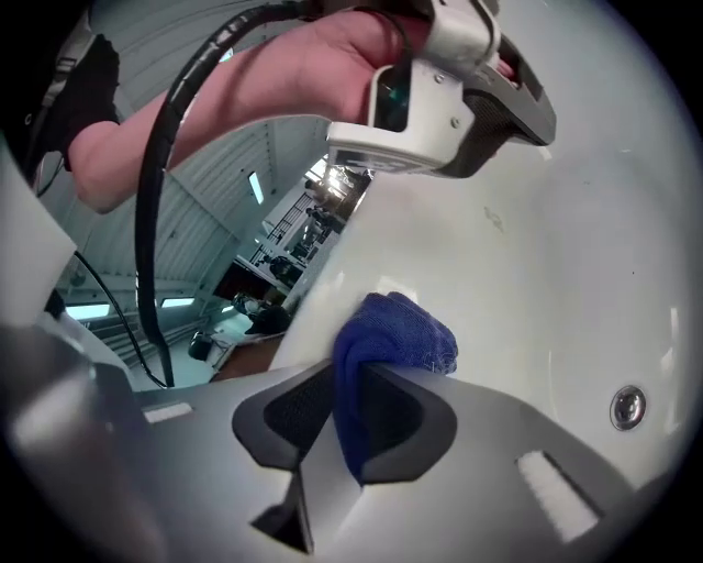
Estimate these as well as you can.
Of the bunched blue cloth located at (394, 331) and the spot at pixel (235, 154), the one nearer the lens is the bunched blue cloth located at (394, 331).
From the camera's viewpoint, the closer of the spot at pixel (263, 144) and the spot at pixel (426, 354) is the spot at pixel (426, 354).
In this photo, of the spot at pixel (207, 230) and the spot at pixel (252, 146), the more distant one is the spot at pixel (207, 230).
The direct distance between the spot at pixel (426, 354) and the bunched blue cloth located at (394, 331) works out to 0.03m.
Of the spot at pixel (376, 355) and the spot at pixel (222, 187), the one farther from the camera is the spot at pixel (222, 187).
